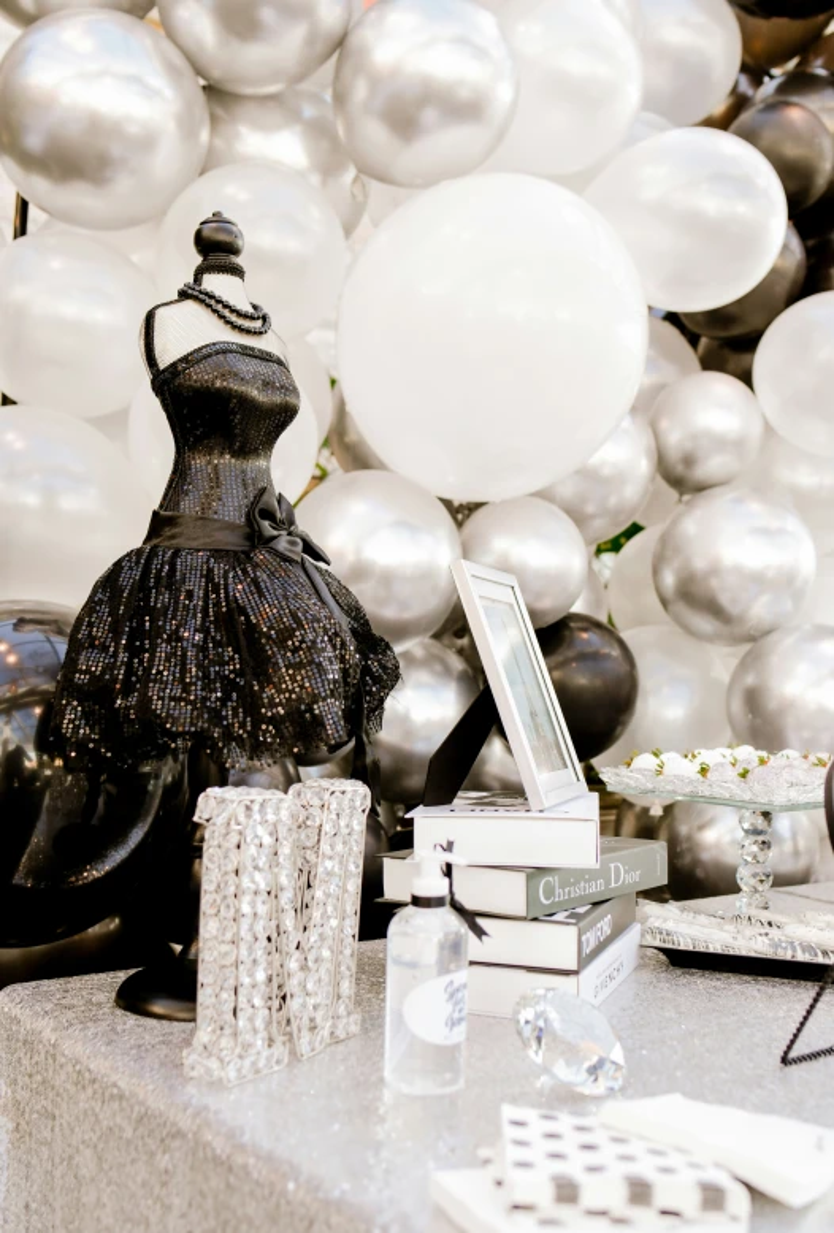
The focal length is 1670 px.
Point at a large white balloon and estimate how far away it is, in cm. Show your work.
Pixel: (492, 336)
Edges: (438, 492), (543, 181)
Apparent size = sqrt((543 - 438)^2 + (492 - 181)^2) = 328 px
Actual size: about 35.9 cm
Distance from the camera = focal length * actual size / apparent size = 1670 * 35.9 / 328 = 182.8 cm
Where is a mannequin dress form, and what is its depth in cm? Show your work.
Pixel: (218, 588)
Edges: (192, 1013), (237, 227)
Apparent size = sqrt((237 - 192)^2 + (1013 - 227)^2) = 787 px
Actual size: about 65.8 cm
Distance from the camera = focal length * actual size / apparent size = 1670 * 65.8 / 787 = 139.6 cm
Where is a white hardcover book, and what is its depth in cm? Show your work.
Pixel: (579, 983)
Edges: (468, 997), (638, 959)
Apparent size = sqrt((638 - 468)^2 + (997 - 959)^2) = 174 px
Actual size: about 14.4 cm
Distance from the camera = focal length * actual size / apparent size = 1670 * 14.4 / 174 = 138.2 cm
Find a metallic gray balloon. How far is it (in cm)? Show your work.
Pixel: (387, 549)
Edges: (336, 476), (438, 625)
Apparent size = sqrt((438 - 336)^2 + (625 - 476)^2) = 181 px
Actual size: about 20.8 cm
Distance from the camera = focal length * actual size / apparent size = 1670 * 20.8 / 181 = 191.9 cm
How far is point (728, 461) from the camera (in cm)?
242.9
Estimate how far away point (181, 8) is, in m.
1.894
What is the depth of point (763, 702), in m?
2.238
